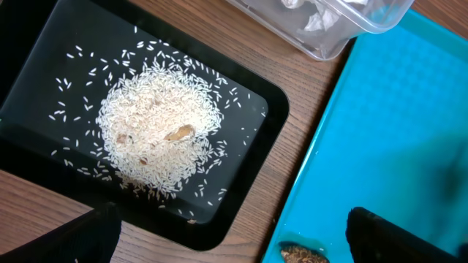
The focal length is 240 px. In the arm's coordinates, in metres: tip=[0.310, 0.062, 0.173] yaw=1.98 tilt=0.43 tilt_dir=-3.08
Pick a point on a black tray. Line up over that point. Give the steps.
Black tray: pixel (36, 50)
Spot straight below the gripper: (209, 153)
Gap right in the picture ≈ -0.174 m
Gap up in the picture ≈ 0.107 m
Picture right, in the arm's axes = (cos(yaw), sin(yaw)) = (cos(1.98), sin(1.98)) = (-0.398, 0.917)
Picture up, in the arm's axes = (-sin(yaw), cos(yaw)) = (-0.917, -0.398)
Move = gap right × picture right + gap up × picture up = -0.174 × (-0.398, 0.917) + 0.107 × (-0.917, -0.398) = (-0.029, -0.202) m
Goal = tip + move = (0.310, 0.062) + (-0.029, -0.202) = (0.281, -0.140) m
Length of the move = √((-0.029)² + (-0.202)²) = 0.204 m
Lined up already (within 0.02 m)? 0.204 ≥ 0.02, so no
